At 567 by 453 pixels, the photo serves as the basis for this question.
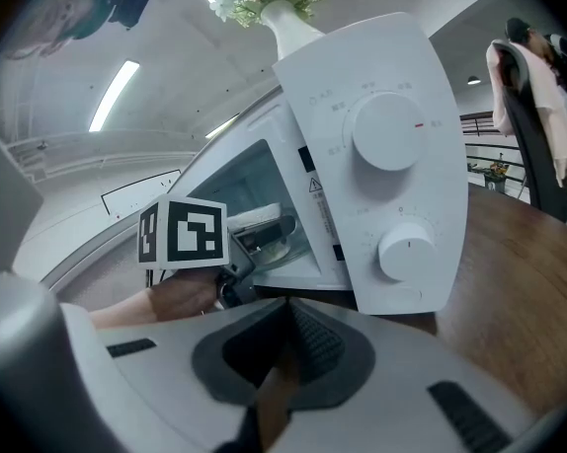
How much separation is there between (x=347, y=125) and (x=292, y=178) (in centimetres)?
7.4

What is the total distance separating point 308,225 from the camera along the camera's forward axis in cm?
15.9

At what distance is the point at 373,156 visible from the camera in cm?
6.2

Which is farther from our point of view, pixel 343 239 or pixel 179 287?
pixel 179 287

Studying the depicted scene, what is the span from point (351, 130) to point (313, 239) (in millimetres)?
116

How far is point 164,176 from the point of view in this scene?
5.945 feet

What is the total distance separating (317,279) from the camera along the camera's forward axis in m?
0.20

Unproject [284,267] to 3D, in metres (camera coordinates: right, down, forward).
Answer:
(0.002, 0.071, 0.249)

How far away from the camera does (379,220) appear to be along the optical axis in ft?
0.29

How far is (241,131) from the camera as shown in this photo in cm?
13.7

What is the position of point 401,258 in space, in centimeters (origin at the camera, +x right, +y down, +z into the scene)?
(7.6, 2.1, 8.0)

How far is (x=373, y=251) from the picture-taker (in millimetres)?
102

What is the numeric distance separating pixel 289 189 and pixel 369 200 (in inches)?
3.16

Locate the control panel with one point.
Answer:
(393, 170)

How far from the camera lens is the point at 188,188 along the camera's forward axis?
22.6 centimetres

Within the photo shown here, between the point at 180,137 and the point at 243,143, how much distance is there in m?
5.12

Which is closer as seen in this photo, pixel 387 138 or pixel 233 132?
pixel 387 138

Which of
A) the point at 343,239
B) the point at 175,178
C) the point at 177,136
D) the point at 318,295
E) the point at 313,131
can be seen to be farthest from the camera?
the point at 177,136
